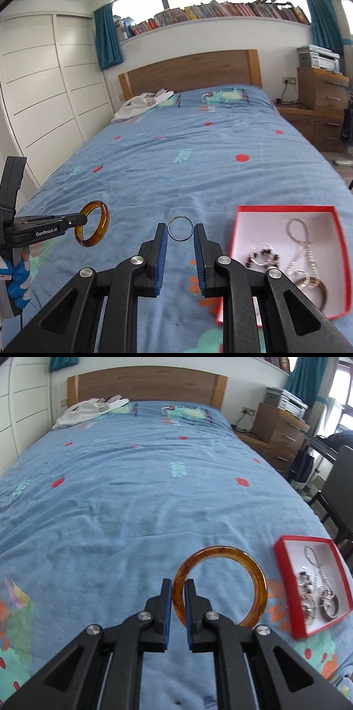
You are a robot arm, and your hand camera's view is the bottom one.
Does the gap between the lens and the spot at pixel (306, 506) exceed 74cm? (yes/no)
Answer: No
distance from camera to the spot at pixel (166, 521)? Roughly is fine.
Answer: 32cm
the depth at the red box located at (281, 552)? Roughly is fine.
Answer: 28cm
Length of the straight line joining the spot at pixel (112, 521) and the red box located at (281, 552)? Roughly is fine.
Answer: 33cm
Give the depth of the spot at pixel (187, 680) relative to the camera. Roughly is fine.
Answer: 15cm
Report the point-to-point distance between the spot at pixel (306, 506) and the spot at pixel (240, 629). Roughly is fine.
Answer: 62cm
